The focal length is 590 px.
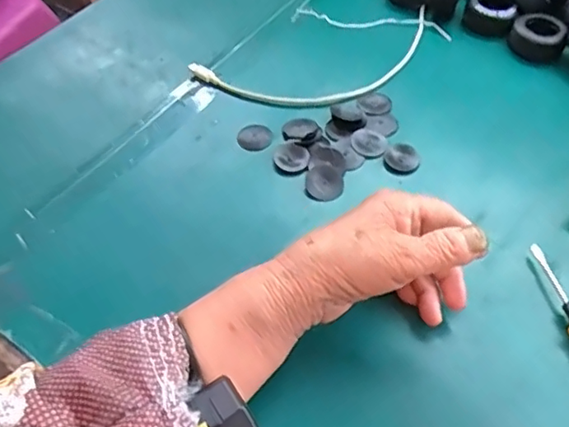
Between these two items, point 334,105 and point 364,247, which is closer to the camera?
point 364,247

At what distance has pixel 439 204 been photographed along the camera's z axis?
1.119 feet

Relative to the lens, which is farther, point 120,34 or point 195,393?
point 120,34

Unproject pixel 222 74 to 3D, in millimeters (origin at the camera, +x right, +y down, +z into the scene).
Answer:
(-53, -120, 506)

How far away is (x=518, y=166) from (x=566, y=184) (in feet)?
0.121

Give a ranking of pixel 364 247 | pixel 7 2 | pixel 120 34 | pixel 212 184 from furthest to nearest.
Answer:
1. pixel 7 2
2. pixel 120 34
3. pixel 212 184
4. pixel 364 247

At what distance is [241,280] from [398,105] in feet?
0.790

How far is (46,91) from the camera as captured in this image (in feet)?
1.516

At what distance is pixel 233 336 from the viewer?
0.294 meters

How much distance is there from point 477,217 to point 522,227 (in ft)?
0.106

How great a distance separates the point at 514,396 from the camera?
34.0 cm

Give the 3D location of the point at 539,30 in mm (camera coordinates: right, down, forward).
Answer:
(233, -167, 529)

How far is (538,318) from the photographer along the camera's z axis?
1.215ft

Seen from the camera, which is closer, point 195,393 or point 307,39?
point 195,393

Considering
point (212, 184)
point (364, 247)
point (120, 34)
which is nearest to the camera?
point (364, 247)

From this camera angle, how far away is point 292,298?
304 mm

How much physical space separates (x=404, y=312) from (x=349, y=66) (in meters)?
0.285

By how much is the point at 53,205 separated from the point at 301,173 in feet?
0.594

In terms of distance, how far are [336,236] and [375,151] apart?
157 millimetres

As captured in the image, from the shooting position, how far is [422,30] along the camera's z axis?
546 millimetres

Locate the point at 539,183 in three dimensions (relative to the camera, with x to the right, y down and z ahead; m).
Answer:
(0.193, -0.023, 0.440)

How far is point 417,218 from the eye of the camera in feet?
1.103

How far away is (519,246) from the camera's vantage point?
1.313ft
